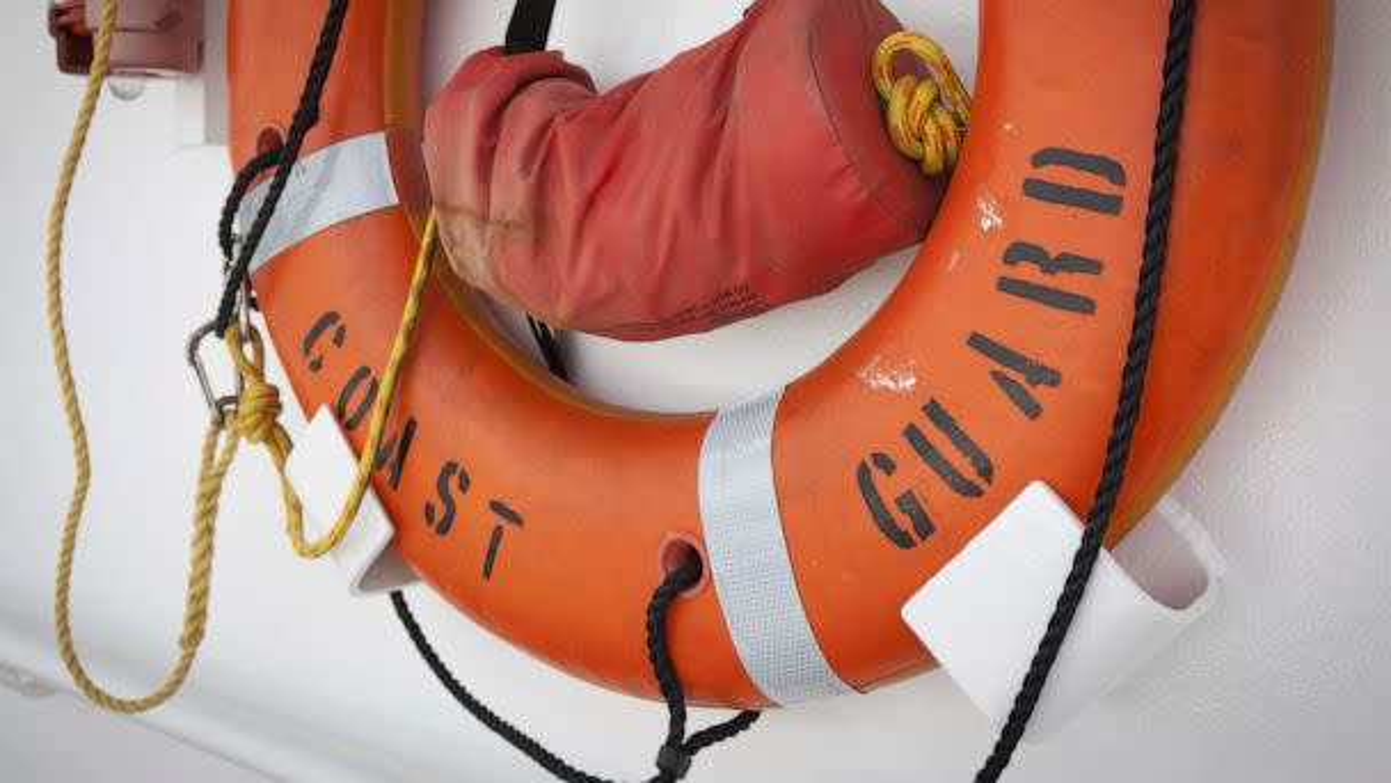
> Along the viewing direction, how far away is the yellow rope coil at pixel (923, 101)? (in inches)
42.4
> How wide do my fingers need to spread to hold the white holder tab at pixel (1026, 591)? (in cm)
11.6
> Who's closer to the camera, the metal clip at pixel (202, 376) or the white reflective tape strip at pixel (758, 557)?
white reflective tape strip
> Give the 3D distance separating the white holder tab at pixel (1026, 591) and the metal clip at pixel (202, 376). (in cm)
55.9
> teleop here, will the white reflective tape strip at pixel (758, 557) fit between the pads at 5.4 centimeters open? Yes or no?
yes
